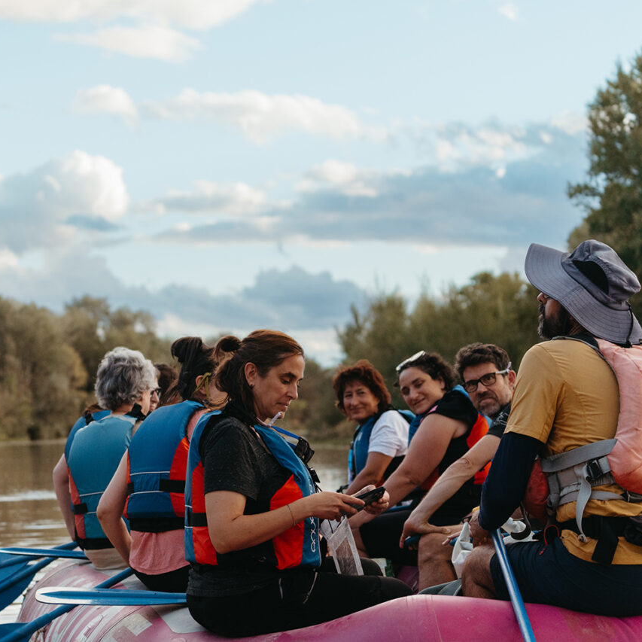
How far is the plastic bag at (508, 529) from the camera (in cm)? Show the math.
Endpoints: (452, 564), (526, 524)
Real span ≈ 31.0 cm
Apparent span = sqrt((526 - 452)^2 + (564 - 524)^2) = 84 px
Focal length ≈ 1050 px
Distance from the camera = focal length * real span / apparent span = 1050 * 31.0 / 84 = 387.5 cm
